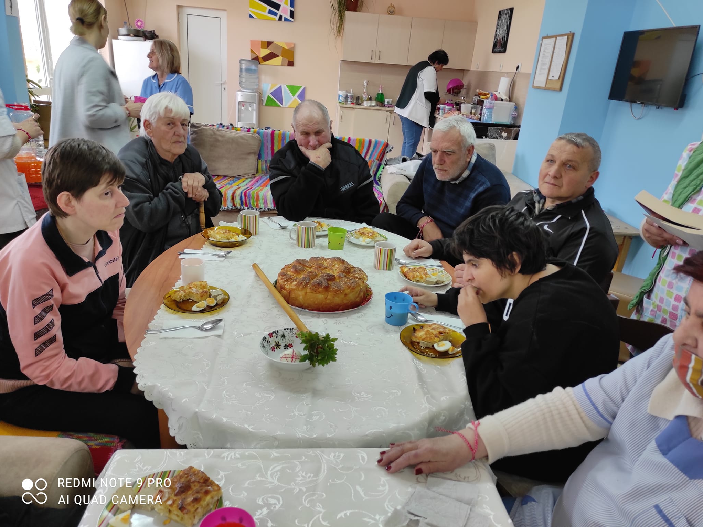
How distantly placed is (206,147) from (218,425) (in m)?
4.08

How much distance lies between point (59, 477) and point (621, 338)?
67.8 inches

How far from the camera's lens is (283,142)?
4804 millimetres

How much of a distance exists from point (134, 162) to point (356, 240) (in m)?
1.15

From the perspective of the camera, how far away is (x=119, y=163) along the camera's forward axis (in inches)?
60.8

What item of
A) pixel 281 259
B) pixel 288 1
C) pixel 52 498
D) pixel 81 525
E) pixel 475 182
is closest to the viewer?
pixel 81 525

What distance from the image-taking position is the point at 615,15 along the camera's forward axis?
3945 millimetres

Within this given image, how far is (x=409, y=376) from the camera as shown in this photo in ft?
4.02

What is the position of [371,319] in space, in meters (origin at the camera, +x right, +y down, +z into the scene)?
(0.07, 0.18, 1.51)

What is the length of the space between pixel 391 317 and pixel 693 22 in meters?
3.32

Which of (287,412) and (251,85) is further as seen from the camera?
(251,85)

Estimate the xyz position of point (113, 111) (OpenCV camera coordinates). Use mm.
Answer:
(-1527, -973, 2974)

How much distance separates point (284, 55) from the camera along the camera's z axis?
7.94m

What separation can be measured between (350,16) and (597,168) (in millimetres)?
6498

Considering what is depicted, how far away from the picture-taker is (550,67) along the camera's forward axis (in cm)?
453

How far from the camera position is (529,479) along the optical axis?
51.0 inches

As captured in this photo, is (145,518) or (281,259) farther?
(281,259)

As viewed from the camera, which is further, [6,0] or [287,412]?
[6,0]

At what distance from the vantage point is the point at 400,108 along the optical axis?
7067 mm

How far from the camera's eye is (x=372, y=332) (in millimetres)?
1430

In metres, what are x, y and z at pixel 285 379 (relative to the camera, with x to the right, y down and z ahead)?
(-0.17, 0.30, 1.19)

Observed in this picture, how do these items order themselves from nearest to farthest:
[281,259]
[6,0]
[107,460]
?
[107,460] < [281,259] < [6,0]

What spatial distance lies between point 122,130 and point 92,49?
1.69 ft
